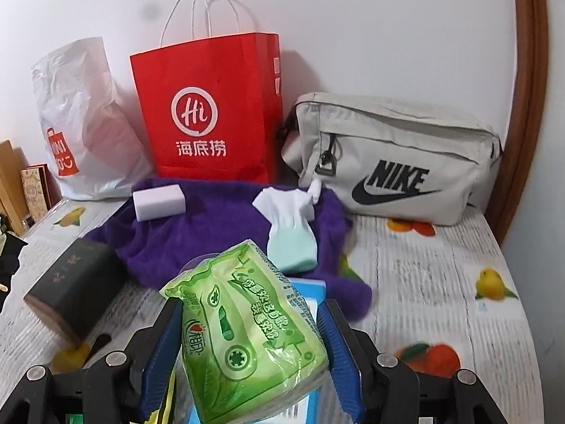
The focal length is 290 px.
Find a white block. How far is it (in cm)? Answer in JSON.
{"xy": [158, 204], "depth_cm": 42.9}
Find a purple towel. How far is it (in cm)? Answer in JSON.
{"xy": [218, 222], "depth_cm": 44.0}
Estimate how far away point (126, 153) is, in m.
0.49
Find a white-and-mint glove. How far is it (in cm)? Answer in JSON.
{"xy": [290, 231], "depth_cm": 34.5}
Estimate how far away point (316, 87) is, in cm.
46.7
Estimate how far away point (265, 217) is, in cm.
43.6
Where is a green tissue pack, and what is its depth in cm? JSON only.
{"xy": [246, 341], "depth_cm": 10.0}
